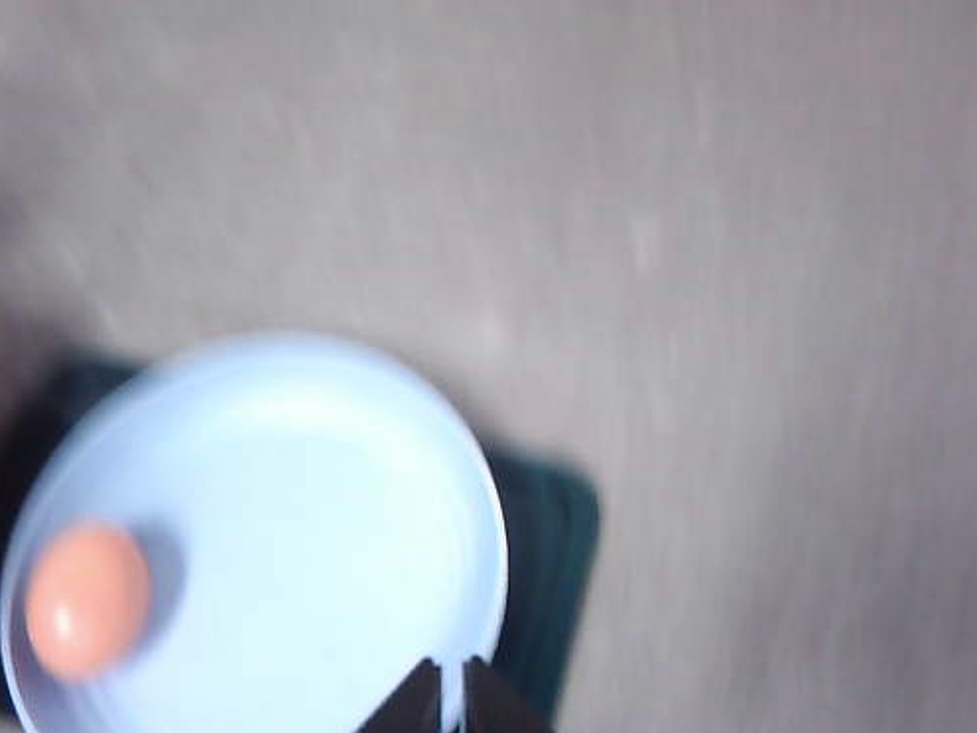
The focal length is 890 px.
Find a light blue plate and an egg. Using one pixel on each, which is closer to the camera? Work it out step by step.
Light blue plate: at (306, 497), depth ≈ 38.1 cm
Egg: at (87, 601), depth ≈ 33.0 cm
Comparison: 33.0 < 38.1
Closer: egg
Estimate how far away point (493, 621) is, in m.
0.324
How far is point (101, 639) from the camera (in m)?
0.331
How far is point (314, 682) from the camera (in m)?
0.348
